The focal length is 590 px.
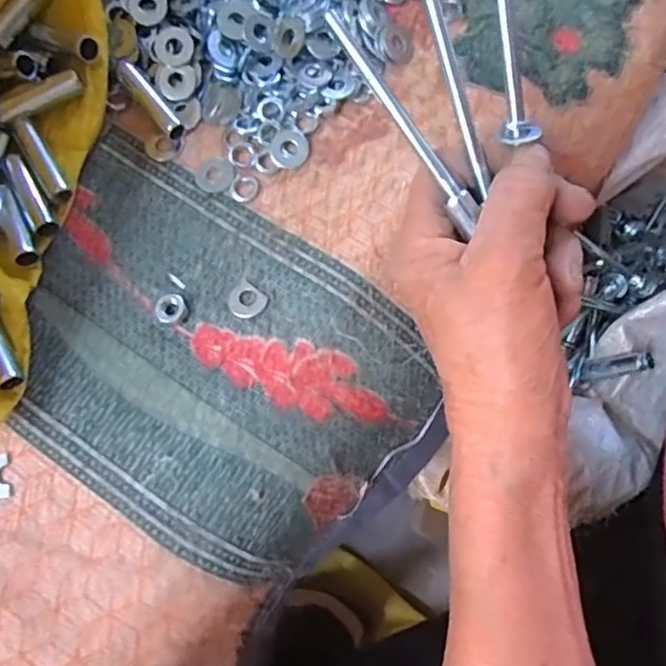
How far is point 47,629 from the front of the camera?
0.23 meters

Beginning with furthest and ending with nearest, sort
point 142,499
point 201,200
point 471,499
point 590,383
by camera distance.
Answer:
point 590,383 > point 201,200 > point 142,499 > point 471,499

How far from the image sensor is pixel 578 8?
0.975 feet

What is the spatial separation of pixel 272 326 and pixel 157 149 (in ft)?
0.36

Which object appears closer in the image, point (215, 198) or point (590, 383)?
point (215, 198)

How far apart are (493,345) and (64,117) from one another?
225 mm

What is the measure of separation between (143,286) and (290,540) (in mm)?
134

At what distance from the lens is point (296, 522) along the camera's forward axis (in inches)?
10.33

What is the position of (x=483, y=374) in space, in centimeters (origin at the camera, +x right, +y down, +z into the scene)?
(5.4, 1.5, 21.3)

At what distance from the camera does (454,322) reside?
0.716 ft

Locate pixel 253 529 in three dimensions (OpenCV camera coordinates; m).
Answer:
(-0.034, 0.083, 0.250)

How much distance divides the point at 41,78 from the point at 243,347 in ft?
0.53

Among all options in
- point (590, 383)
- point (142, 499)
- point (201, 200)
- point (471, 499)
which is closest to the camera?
point (471, 499)

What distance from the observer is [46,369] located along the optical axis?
0.850 ft

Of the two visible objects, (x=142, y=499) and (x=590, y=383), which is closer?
(x=142, y=499)

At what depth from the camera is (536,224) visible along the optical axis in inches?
8.55

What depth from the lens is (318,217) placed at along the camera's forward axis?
0.899 ft

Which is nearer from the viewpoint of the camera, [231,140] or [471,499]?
[471,499]

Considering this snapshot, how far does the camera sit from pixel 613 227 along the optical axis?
46.5 centimetres

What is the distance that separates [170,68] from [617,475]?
33.1 cm

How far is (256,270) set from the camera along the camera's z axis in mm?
271

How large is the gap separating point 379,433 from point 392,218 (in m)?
0.10

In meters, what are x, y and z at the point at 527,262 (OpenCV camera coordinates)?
(0.070, -0.025, 0.211)
